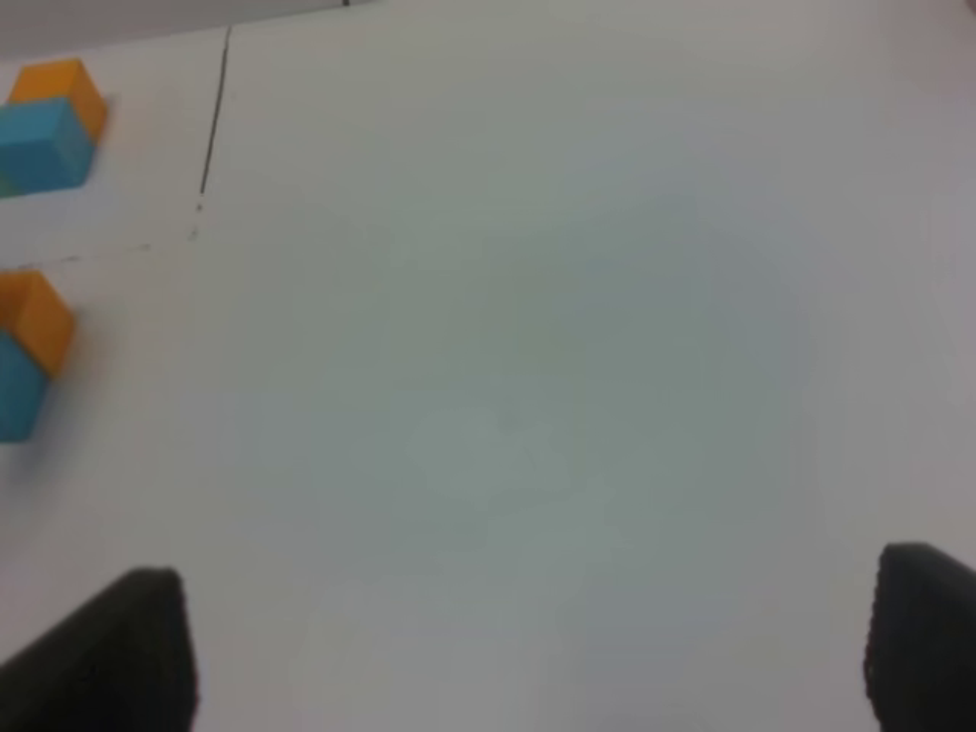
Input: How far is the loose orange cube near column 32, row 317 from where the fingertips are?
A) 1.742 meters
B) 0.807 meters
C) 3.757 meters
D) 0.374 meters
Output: D) 0.374 meters
